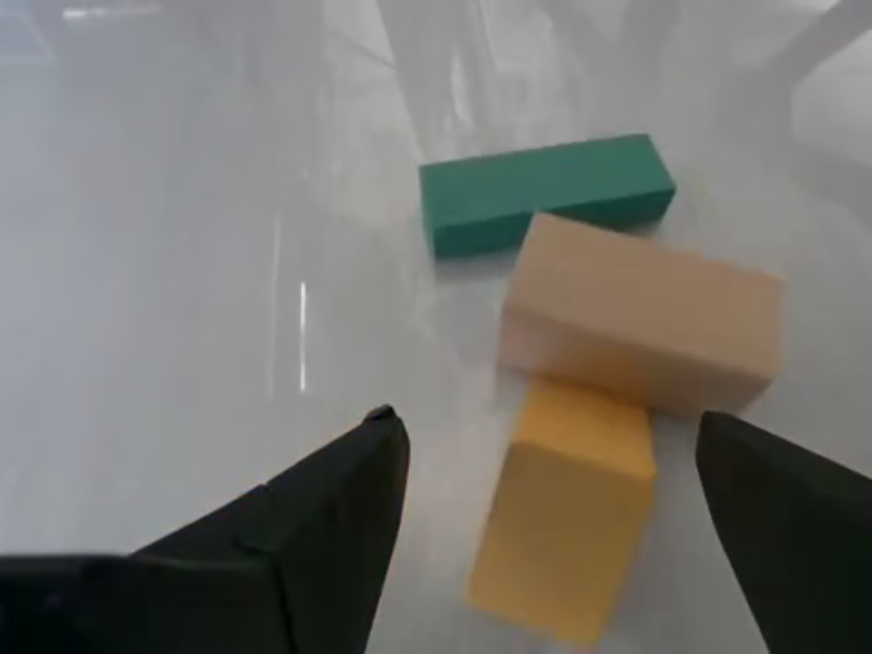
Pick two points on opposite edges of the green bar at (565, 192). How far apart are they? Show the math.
Real size ≈ 7.2 cm
Opposite edges: (423, 214), (669, 177)
Size in the image = √((669 - 423)² + (214 - 177)²) = 249 px
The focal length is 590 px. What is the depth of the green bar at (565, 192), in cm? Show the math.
Distance from the camera = focal length · real size / size in the image = 590 · 7.2 / 249 = 17.1 cm
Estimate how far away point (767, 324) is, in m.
0.129
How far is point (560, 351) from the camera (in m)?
0.136
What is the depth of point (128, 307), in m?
0.158
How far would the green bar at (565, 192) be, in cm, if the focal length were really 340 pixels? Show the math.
Distance from the camera = focal length · real size / size in the image = 340 · 7.2 / 249 = 9.8 cm
